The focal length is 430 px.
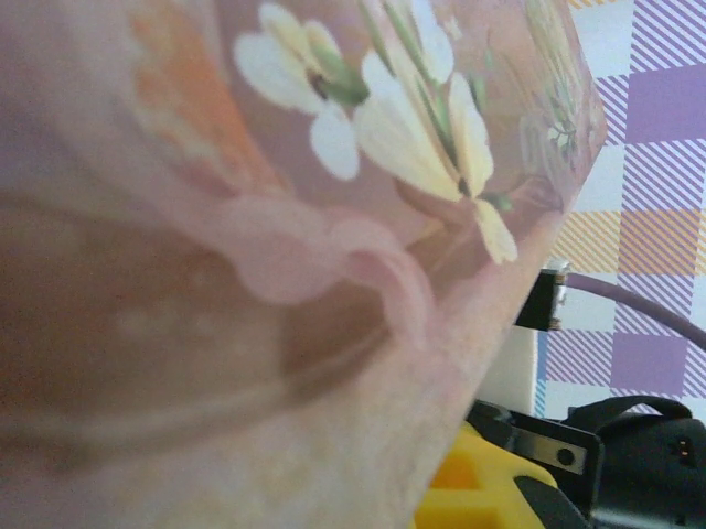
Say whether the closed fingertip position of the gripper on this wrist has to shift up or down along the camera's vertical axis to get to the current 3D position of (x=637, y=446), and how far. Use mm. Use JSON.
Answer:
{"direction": "down", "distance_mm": 49}

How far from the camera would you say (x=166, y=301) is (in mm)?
38

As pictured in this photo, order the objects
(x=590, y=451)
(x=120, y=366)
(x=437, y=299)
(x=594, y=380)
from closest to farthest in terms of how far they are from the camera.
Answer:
(x=120, y=366) → (x=437, y=299) → (x=590, y=451) → (x=594, y=380)

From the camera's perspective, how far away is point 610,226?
0.595m

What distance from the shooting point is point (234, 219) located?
0.144 ft

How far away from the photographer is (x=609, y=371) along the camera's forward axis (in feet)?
2.081

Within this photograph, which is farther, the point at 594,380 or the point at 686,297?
the point at 594,380

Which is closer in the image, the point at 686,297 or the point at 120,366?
the point at 120,366

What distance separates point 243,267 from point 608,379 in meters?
0.736

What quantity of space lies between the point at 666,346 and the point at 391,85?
2.320 feet

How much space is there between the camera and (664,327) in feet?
1.946

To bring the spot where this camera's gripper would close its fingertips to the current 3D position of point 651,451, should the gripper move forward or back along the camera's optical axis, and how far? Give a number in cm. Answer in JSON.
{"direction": "forward", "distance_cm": 10.4}

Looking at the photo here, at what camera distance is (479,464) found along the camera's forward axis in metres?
0.066

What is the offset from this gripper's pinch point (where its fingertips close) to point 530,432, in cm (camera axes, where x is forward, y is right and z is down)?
(6.9, 6.8, 2.8)

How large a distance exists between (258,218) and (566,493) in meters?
0.167

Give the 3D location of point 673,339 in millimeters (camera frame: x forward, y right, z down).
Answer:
(592, 451, 102)

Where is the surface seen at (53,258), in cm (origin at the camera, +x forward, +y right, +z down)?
(3.3, -2.3, -0.1)

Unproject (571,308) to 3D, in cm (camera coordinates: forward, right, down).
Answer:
(63.8, 33.4, 6.2)

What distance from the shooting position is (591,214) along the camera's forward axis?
60.2 centimetres

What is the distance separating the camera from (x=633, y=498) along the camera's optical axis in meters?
0.191

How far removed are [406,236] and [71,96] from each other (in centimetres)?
4.1

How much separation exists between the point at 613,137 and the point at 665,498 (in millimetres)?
519

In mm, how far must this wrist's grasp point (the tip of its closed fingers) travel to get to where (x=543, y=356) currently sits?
657

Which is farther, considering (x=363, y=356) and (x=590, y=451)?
(x=590, y=451)

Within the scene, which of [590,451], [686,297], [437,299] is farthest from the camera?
[686,297]

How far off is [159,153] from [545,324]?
15.3 cm

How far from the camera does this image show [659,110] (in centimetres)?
54.6
